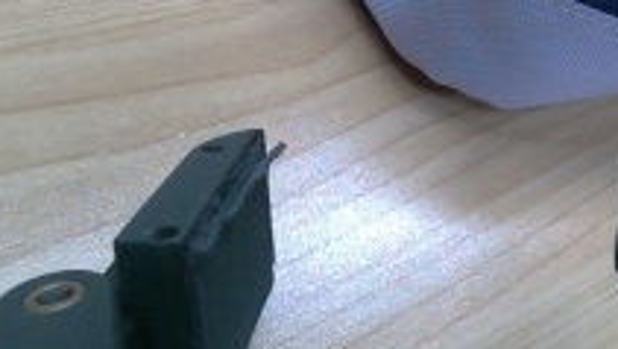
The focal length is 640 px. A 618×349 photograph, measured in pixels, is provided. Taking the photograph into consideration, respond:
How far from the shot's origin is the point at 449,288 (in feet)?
0.412

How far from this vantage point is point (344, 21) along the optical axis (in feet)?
0.512

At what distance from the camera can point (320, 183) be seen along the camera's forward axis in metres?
0.132

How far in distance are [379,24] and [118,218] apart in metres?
0.073

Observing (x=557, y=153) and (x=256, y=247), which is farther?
(x=557, y=153)

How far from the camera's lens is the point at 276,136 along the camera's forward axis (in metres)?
0.136

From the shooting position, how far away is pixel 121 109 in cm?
13.1

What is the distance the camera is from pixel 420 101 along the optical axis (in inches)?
5.84

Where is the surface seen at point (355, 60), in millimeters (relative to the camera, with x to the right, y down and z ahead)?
(11, -27, 151)

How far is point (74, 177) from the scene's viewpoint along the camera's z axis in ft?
0.401

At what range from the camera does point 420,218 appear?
0.132 metres

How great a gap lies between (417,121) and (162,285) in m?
0.087

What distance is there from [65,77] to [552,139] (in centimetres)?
10.9

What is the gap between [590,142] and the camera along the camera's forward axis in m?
0.154

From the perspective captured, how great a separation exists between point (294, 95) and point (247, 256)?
6.1cm

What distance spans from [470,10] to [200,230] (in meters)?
0.077

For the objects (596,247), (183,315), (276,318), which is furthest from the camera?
(596,247)

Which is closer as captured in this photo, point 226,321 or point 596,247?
point 226,321

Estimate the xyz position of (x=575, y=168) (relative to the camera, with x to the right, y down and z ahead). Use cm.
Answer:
(6.5, -0.2, 14.8)

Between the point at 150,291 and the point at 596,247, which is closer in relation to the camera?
the point at 150,291

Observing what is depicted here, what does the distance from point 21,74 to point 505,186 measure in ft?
0.333

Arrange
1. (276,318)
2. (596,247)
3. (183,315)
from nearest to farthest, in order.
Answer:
(183,315) → (276,318) → (596,247)

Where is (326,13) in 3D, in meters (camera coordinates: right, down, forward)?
(0.005, -0.039, 0.156)
